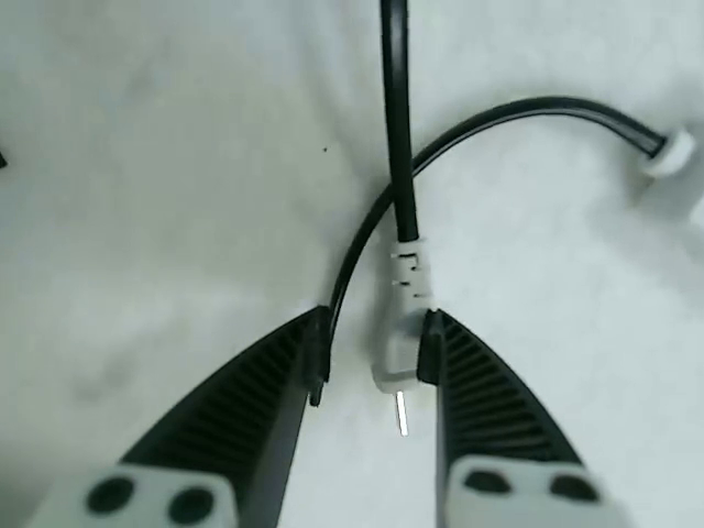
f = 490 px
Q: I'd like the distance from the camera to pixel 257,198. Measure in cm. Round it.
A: Roughly 12 centimetres.
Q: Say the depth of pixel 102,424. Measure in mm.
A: 140 millimetres from the camera.
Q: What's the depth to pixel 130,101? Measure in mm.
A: 112 millimetres or so.
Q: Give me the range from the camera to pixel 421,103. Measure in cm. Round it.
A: Close to 11 centimetres.
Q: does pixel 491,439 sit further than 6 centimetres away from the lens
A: yes
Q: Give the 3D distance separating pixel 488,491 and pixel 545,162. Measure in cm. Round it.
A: The distance is about 8 centimetres.
